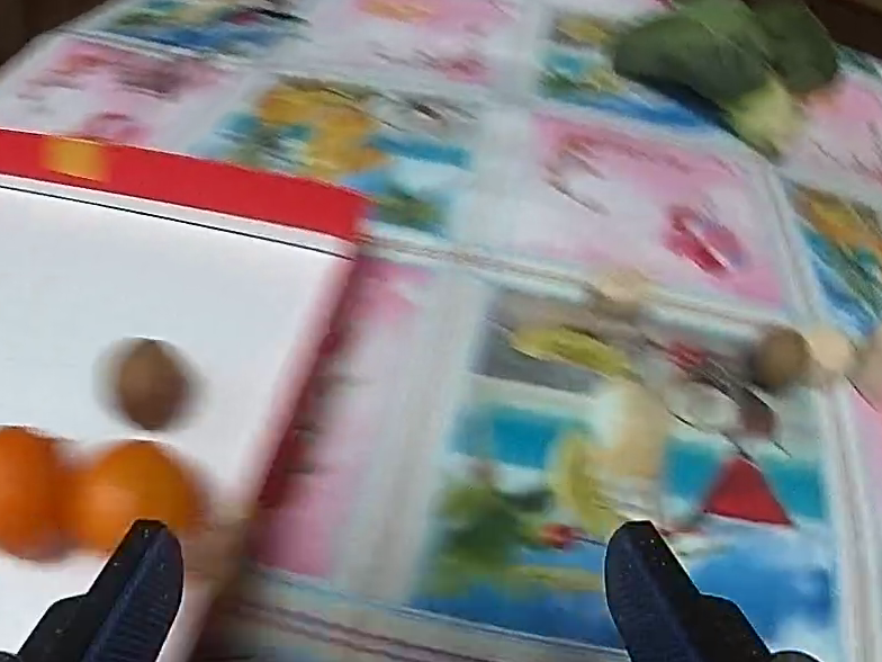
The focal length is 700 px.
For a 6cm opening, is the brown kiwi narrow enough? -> Yes.
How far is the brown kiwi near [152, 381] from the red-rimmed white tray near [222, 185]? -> 9.2cm.
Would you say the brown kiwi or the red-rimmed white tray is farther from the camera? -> The red-rimmed white tray.
